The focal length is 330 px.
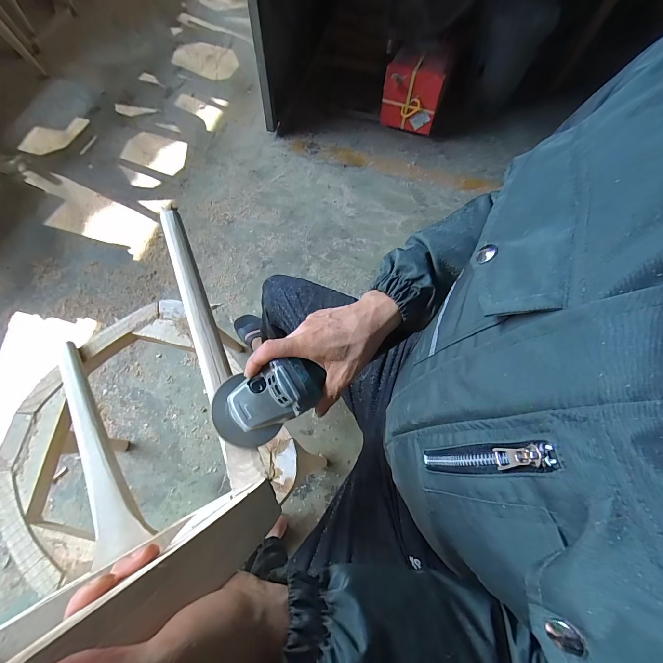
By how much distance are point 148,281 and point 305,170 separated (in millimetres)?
823

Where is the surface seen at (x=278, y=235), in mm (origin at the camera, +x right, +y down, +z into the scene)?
(-217, -395, 1342)

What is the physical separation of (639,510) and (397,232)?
136.5cm

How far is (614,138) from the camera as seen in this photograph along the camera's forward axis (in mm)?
174

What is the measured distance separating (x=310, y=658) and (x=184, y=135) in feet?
5.978

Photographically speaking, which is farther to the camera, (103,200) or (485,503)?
(103,200)

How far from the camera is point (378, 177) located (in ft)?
4.898

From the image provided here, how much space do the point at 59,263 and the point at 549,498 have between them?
1656 mm

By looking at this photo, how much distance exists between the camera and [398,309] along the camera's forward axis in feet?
1.176

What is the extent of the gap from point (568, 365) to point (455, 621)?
0.727 ft

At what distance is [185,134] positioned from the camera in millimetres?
1498

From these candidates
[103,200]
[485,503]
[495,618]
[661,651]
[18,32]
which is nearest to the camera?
[661,651]

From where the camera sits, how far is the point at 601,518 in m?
0.127

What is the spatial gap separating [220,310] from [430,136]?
4.396 ft

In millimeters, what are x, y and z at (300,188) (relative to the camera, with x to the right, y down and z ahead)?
(-136, -629, 1432)

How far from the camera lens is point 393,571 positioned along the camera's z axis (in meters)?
0.269

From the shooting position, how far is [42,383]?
66.0 cm

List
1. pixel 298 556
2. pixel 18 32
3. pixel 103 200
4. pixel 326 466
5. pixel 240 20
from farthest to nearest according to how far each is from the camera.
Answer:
pixel 240 20
pixel 18 32
pixel 103 200
pixel 326 466
pixel 298 556

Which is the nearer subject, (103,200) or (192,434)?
(192,434)

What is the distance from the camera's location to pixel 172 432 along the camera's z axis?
1.059 meters

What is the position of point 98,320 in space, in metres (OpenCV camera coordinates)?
(-0.854, -0.040, 1.197)

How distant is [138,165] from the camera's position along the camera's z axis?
4.735 feet

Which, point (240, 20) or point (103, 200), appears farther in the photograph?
point (240, 20)
